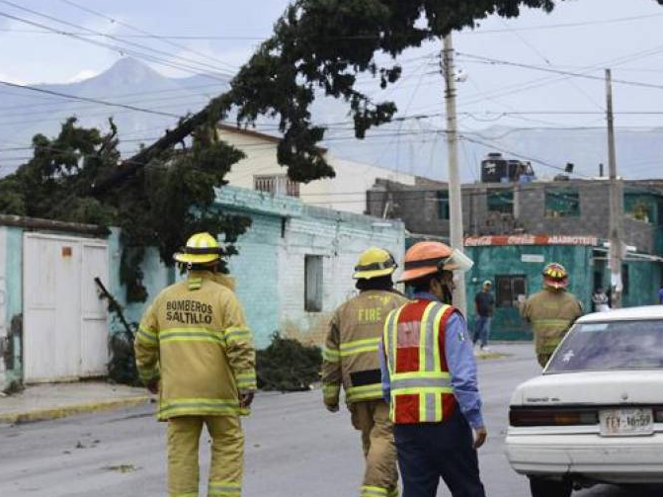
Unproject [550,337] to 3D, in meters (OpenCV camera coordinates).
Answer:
(2.39, 0.97, 13.97)

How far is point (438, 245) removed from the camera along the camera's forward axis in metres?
6.70

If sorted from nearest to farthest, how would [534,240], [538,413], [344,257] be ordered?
[538,413], [344,257], [534,240]

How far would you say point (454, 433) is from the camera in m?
6.32

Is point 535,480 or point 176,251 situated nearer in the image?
point 535,480

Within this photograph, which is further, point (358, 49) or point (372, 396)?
point (358, 49)

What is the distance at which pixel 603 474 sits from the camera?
822 centimetres

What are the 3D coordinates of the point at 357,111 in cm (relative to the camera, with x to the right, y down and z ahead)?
(53, -285, 2682)

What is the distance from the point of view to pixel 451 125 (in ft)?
106

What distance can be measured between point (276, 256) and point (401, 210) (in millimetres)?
28162

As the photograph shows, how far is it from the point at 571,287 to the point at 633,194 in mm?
10901

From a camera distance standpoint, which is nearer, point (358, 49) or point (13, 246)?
point (13, 246)

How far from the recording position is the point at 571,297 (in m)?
13.9

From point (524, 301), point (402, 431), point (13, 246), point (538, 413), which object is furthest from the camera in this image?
point (13, 246)

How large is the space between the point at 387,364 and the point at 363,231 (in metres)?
30.2

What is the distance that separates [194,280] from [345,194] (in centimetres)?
5337

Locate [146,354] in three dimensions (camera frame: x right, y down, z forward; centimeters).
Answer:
(-119, 68, 845)

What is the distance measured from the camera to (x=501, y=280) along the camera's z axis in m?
52.2

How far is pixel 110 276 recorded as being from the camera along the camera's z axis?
24892mm

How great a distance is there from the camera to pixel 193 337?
8.25 m

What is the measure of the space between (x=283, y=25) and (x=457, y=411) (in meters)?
20.3

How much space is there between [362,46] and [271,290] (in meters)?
7.47

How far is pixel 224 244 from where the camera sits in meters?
27.6
